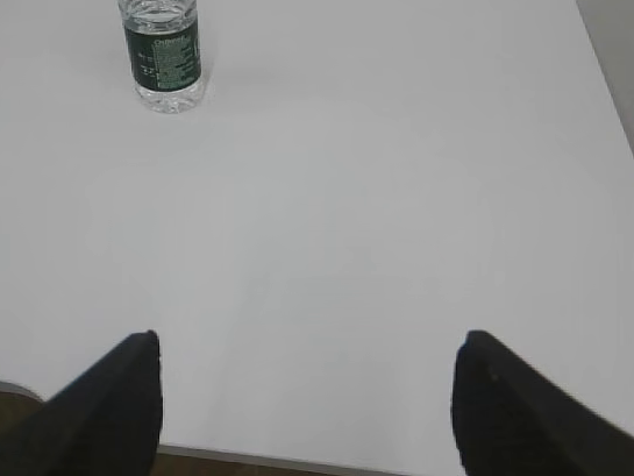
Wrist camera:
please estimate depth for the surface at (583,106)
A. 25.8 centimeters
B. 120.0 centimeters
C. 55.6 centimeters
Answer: C. 55.6 centimeters
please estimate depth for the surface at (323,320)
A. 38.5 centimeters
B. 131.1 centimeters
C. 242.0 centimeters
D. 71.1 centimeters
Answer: A. 38.5 centimeters
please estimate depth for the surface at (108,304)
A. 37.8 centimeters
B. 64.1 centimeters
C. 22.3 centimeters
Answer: A. 37.8 centimeters
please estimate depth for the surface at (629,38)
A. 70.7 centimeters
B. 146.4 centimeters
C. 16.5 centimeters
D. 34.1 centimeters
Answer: A. 70.7 centimeters
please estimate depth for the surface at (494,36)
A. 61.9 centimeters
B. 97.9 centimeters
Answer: A. 61.9 centimeters
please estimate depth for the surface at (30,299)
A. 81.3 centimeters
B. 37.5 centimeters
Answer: B. 37.5 centimeters
